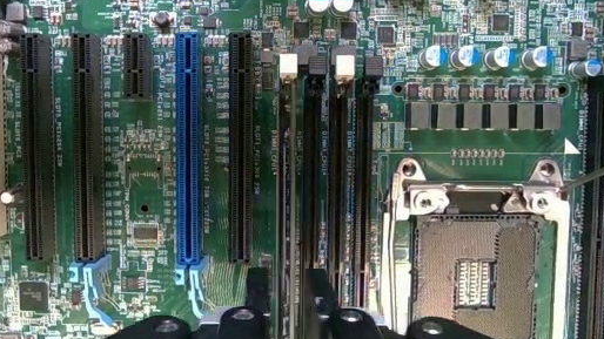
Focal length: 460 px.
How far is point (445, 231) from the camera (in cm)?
18.7
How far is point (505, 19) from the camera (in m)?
0.183
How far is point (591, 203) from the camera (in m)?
0.186
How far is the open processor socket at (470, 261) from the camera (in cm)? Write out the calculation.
Actual size: about 7.8 cm
Opposite edges: (381, 261), (569, 263)
Size in the image = sqrt((569 - 381)^2 + (263 - 261)^2) = 188 px
Depth = focal length * actual size / size in the image = 460 * 7.8 / 188 = 19.1 cm
